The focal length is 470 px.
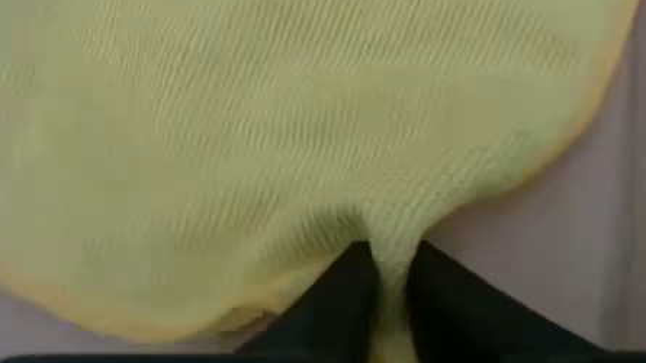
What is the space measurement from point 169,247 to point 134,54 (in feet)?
0.181

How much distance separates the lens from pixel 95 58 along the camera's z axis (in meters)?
0.134

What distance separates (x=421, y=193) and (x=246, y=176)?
0.147 feet

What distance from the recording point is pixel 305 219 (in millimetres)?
109

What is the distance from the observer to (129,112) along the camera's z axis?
0.130 meters

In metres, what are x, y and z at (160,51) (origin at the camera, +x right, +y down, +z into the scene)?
(-0.045, -0.036, 0.130)

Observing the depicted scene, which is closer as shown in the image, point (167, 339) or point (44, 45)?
point (167, 339)

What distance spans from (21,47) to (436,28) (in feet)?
0.390

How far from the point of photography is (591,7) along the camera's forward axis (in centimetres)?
11.8

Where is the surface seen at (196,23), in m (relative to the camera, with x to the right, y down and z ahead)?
(-0.034, -0.043, 0.130)

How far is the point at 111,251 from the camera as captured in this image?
0.122 metres

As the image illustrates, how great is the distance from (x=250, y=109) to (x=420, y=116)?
0.146ft

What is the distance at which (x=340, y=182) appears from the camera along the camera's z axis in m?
0.112

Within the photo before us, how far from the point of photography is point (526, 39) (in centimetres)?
11.7

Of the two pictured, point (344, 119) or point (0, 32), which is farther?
point (0, 32)

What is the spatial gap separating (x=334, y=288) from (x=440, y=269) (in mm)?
21

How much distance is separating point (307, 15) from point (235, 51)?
0.071 feet

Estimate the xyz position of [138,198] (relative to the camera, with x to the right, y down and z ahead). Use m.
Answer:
(-0.048, 0.004, 0.124)

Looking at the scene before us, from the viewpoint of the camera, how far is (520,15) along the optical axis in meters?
0.118

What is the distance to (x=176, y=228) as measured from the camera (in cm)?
11.9
